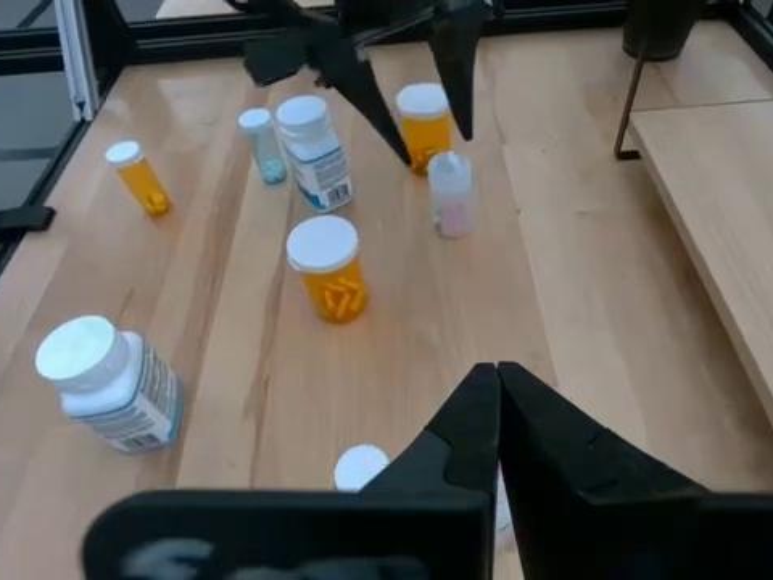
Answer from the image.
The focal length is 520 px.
The white cap at <324, 236> is the target. Which way does the bottle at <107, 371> have to move in the image to reach it, right or left?
Answer: right
When the bottle is moved to the white cap at <324, 236>, is the motion up or down in the image?
Answer: up
